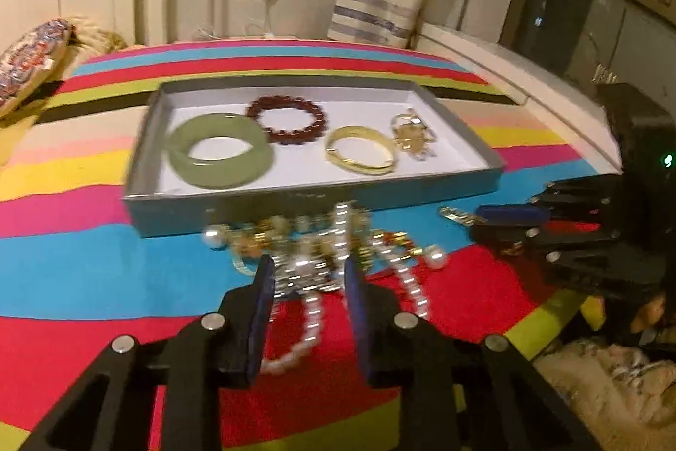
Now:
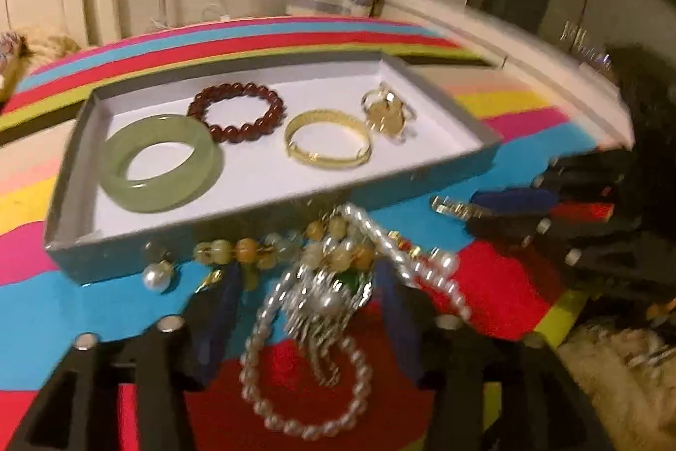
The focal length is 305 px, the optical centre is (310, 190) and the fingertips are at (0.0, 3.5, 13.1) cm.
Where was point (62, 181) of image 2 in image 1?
[137, 152]
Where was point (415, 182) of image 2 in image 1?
[429, 191]
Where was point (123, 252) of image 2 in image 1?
[188, 212]
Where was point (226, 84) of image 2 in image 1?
[278, 95]
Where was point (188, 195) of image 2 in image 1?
[243, 180]
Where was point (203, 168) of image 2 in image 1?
[256, 161]
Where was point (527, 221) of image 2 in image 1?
[519, 230]
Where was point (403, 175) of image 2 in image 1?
[419, 182]
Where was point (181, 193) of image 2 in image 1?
[237, 178]
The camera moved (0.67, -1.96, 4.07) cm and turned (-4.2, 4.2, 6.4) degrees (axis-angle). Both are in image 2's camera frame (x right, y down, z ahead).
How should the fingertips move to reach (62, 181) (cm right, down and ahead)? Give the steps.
In image 1: (137, 152)
Lens distortion: too large to triangulate
Depth ≈ 12.8 cm
Right of the camera ≈ -13.8 cm
Down from the camera ≈ -0.5 cm
Offset = (right, down, depth) − fingertips = (-13.8, -0.5, 12.8) − (0.0, 3.5, 13.1) = (-13.8, -4.0, -0.3) cm
Between the fingers? no
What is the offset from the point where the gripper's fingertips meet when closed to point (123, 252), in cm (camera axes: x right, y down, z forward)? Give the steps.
In image 1: (188, 212)
Lens distortion: too large to triangulate
Depth ≈ 11.4 cm
Right of the camera ≈ -8.3 cm
Down from the camera ≈ 2.7 cm
Offset = (right, down, depth) − fingertips = (-8.3, 2.7, 11.4) − (0.0, 3.5, 13.1) = (-8.3, -0.8, -1.7) cm
Between the fingers? no
